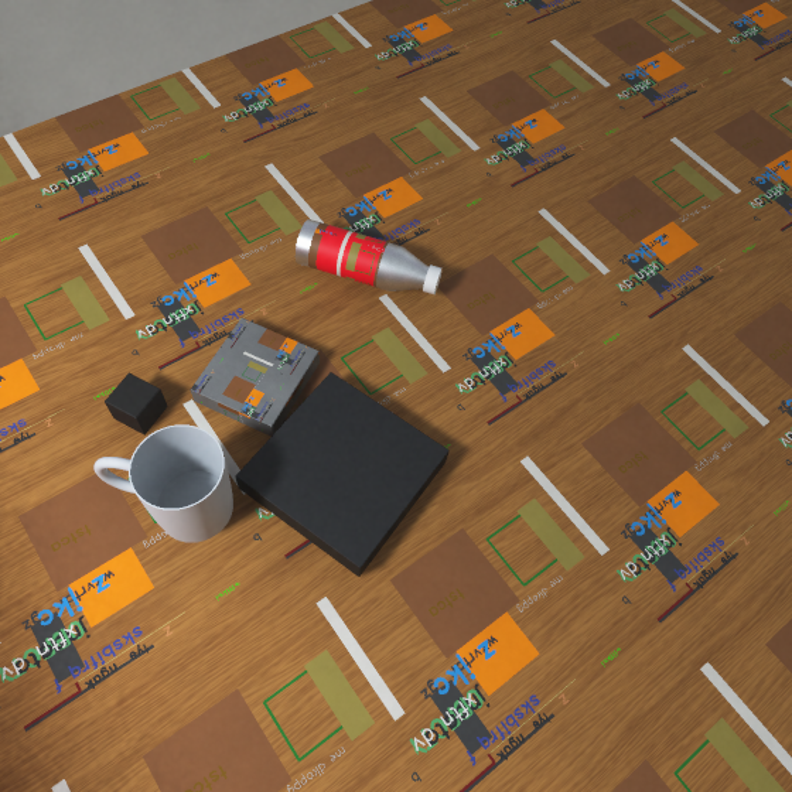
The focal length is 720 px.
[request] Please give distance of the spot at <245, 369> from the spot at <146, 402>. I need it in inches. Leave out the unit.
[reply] 4
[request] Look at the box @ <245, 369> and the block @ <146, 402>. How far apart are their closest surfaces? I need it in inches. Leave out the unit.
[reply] 1
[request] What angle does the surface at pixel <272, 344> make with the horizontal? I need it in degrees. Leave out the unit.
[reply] 0
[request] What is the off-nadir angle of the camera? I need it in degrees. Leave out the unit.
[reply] 30
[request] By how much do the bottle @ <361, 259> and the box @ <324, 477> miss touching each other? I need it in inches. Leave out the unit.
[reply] 5
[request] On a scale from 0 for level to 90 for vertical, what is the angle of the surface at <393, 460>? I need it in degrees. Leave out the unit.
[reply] 0
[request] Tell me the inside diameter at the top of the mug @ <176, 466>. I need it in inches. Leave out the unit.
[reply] 3
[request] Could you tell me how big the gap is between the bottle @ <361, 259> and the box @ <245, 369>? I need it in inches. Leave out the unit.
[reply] 4
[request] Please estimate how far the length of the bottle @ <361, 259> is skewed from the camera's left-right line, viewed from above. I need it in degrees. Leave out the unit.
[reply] 18
